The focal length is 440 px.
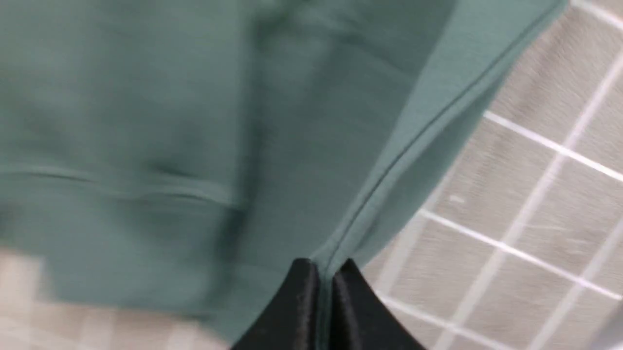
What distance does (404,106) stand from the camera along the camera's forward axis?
0.530ft

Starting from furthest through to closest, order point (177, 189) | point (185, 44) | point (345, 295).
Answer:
point (177, 189) > point (185, 44) > point (345, 295)

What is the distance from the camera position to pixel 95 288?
19.3 cm

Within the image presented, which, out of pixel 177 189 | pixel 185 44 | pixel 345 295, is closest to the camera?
pixel 345 295

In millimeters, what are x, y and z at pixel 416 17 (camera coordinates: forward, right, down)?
(156, 36, -58)

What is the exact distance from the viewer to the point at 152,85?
6.59 inches

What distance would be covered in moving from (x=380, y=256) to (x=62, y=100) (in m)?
0.146

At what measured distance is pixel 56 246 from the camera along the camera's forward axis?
0.189 meters

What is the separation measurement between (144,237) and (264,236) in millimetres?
51

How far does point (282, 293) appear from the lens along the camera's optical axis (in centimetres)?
9.5

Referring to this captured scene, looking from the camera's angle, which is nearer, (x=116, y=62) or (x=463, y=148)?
(x=116, y=62)

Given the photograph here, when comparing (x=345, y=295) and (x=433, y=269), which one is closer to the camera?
(x=345, y=295)

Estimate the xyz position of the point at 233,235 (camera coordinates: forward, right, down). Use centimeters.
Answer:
(18.6, -3.4, 2.3)

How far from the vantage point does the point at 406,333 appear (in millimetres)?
80

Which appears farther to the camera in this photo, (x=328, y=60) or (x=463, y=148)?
(x=463, y=148)

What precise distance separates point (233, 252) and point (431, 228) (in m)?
0.087

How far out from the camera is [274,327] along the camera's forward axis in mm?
81

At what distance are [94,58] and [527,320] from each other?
0.219 m

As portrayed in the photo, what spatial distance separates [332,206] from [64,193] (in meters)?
0.112

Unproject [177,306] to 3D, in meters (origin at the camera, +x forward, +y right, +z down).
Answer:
(0.194, -0.060, 0.055)

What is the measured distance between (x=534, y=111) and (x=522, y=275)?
76 mm

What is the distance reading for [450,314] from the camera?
210 millimetres

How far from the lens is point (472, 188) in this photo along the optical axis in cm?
18.6
